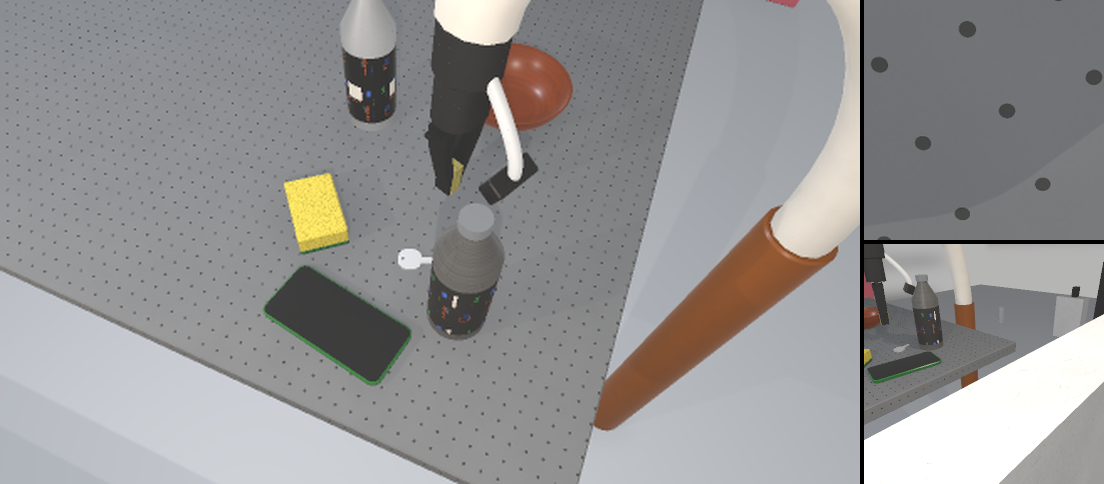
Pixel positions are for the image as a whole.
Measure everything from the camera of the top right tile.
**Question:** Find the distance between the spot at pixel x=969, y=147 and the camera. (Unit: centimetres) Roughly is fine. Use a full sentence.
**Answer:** The spot at pixel x=969, y=147 lies at roughly 15 cm from the camera.

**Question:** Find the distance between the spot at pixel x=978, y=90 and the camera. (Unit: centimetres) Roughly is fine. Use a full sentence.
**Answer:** The spot at pixel x=978, y=90 lies at roughly 15 cm from the camera.

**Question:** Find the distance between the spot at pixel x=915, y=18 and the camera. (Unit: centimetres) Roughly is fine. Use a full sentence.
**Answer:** The spot at pixel x=915, y=18 lies at roughly 14 cm from the camera.

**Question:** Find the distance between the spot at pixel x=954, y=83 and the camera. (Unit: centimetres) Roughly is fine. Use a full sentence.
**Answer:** The spot at pixel x=954, y=83 lies at roughly 14 cm from the camera.

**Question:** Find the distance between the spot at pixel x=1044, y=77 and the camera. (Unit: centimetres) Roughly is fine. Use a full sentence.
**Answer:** The spot at pixel x=1044, y=77 lies at roughly 14 cm from the camera.

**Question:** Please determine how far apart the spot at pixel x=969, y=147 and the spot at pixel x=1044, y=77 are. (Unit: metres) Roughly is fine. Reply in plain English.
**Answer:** Straight-line distance, the spot at pixel x=969, y=147 to the spot at pixel x=1044, y=77: 0.02 m.

